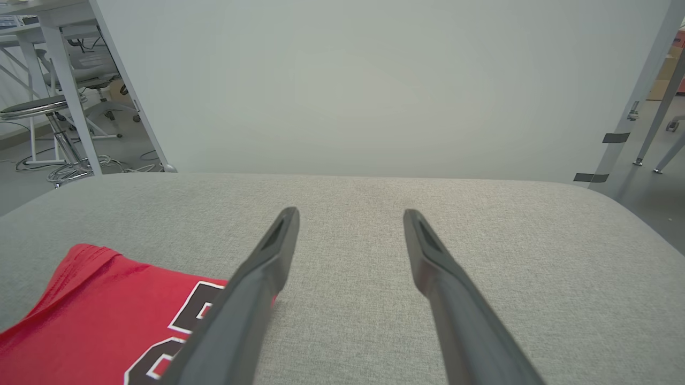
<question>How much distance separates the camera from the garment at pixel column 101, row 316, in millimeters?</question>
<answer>224 mm</answer>
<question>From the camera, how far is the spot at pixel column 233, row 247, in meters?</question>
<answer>0.314 m</answer>
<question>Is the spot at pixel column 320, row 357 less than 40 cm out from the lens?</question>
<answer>yes</answer>
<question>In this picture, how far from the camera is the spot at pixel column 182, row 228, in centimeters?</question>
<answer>35.3 cm</answer>
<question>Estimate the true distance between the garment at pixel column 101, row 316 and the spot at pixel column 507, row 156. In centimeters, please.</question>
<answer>70.6 cm</answer>
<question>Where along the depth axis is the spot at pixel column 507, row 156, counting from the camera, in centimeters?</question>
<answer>57.5 cm</answer>
